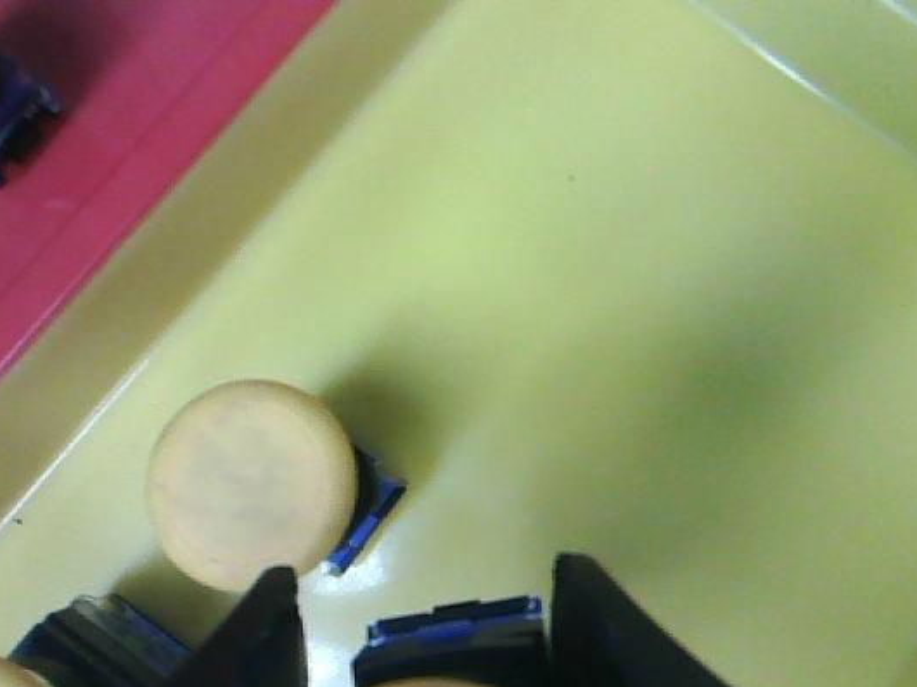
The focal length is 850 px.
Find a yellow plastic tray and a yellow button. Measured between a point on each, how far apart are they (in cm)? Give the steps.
Yellow plastic tray: pixel (630, 295), depth ≈ 22.6 cm
Yellow button: pixel (250, 492), depth ≈ 15.0 cm
Gap across the image ≈ 9.6 cm
Depth gap = 22.6 - 15.0 = 7.6 cm
Total distance = sqrt(gap across the image^2 + depth gap^2) = sqrt(9.6^2 + 7.6^2) = 12.2 cm
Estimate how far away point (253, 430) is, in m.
0.15
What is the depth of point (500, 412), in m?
0.23
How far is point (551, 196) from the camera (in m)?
0.23
